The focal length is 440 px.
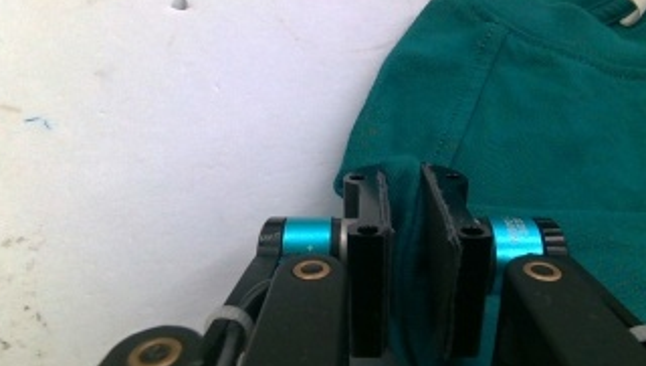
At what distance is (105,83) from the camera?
131 mm

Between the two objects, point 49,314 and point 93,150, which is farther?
point 93,150

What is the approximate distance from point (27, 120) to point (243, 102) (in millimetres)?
56

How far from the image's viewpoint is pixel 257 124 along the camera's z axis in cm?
12.7

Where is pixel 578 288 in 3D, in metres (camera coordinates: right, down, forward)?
(0.040, 0.016, 0.064)

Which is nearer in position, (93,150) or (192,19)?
(93,150)

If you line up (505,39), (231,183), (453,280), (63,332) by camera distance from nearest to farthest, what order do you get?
(453,280) < (63,332) < (231,183) < (505,39)

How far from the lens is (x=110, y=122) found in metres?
0.125

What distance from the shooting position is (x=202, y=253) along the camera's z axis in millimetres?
107

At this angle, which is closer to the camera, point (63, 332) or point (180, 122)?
point (63, 332)

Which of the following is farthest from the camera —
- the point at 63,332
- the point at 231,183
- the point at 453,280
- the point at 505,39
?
the point at 505,39

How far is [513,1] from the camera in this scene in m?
0.149

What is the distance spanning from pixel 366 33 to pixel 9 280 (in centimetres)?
12.0

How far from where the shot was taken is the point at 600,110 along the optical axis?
0.404ft

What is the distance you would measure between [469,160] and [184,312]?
76 millimetres

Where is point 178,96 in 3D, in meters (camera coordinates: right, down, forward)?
(-0.041, -0.025, 0.131)

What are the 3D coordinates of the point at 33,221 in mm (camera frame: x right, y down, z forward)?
(-68, 9, 109)

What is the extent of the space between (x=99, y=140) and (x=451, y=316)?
99 millimetres

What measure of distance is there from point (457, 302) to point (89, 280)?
0.081 meters

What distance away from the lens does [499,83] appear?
0.414 ft

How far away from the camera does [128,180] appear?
116 millimetres

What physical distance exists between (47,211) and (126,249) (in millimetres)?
22

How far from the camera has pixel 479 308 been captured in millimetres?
77
